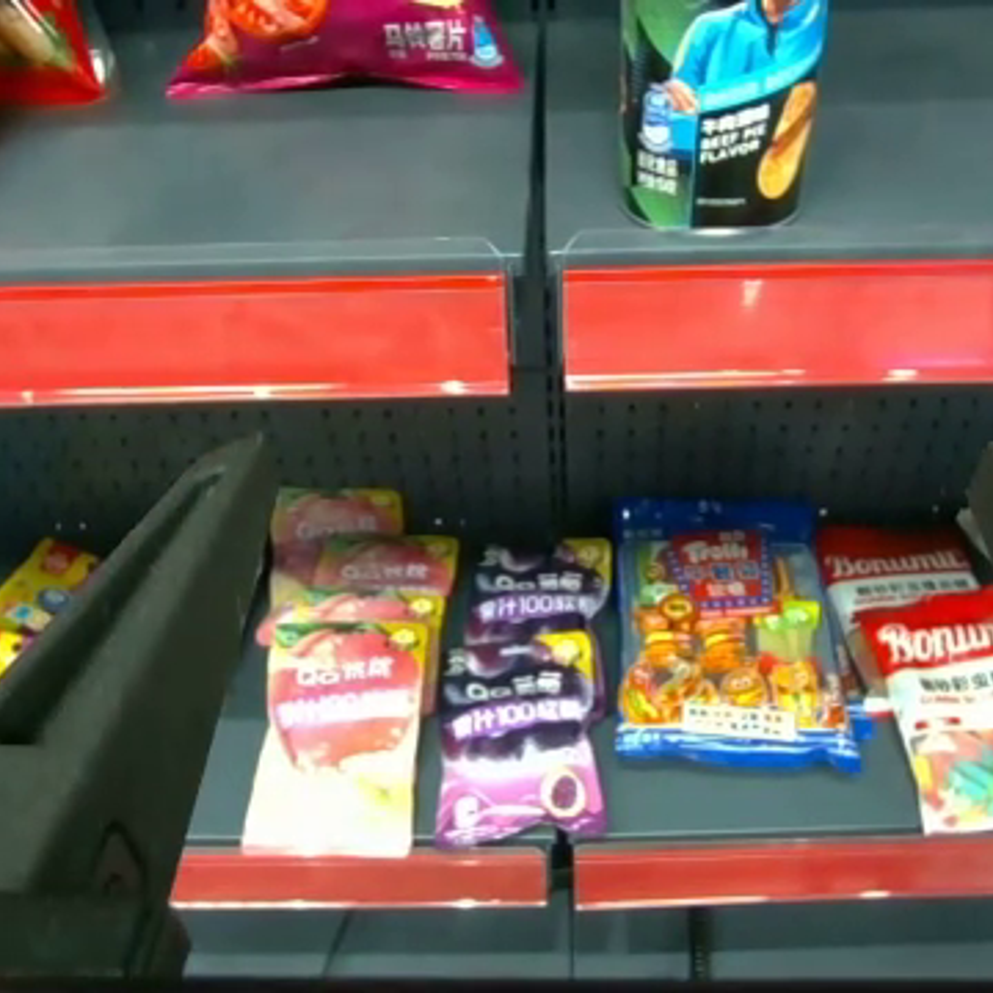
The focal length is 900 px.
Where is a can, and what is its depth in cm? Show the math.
Location: (718, 53)
Opposite edges: (622, 114), (812, 114)
Span in pixels = 812 - 622 = 190 px
Real span ≈ 6.2 cm
Depth = focal length * real span / span in pixels = 900 * 6.2 / 190 = 29.4 cm
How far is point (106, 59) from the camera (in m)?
0.440
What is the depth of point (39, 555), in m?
0.751
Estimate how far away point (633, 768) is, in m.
0.609
